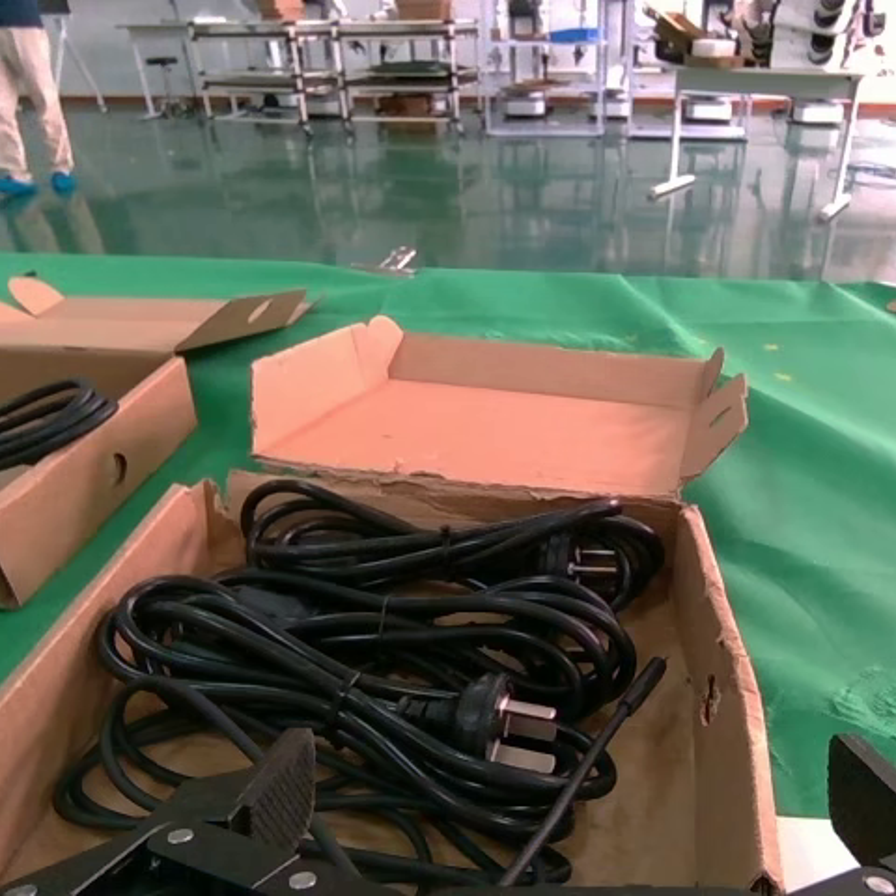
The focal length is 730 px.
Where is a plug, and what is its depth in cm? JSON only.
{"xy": [480, 717], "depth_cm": 24.8}
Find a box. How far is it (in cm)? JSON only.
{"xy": [19, 521], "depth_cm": 34.0}
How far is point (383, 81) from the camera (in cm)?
488.2
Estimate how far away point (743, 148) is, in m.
4.25
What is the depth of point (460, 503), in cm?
36.3
